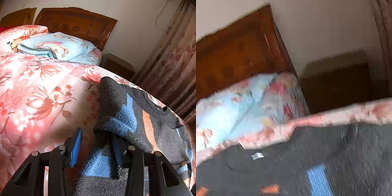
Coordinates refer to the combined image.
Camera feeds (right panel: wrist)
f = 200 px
Q: i need the depth for the headboard near x=223, y=57
A: 1.73 m
Q: i need the depth for the point at x=227, y=79
A: 1.78 m
Q: i need the depth for the point at x=198, y=19
A: 1.71 m
Q: i need the depth for the point at x=206, y=94
A: 1.89 m
Q: i need the depth for the point at x=308, y=185
A: 0.20 m
